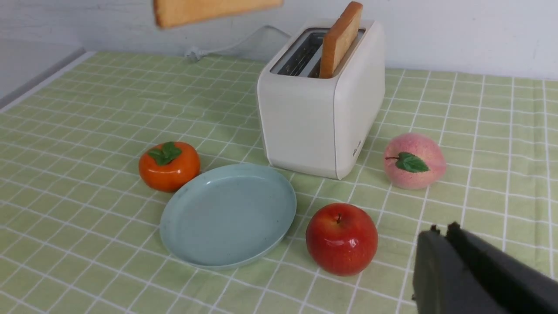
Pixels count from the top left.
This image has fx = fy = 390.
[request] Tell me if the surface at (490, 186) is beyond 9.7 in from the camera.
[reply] yes
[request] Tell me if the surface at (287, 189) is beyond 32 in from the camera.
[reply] no
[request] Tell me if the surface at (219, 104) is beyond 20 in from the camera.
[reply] yes
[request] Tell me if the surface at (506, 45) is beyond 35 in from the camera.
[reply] no
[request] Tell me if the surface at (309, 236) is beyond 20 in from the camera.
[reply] no
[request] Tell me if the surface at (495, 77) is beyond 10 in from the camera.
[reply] yes
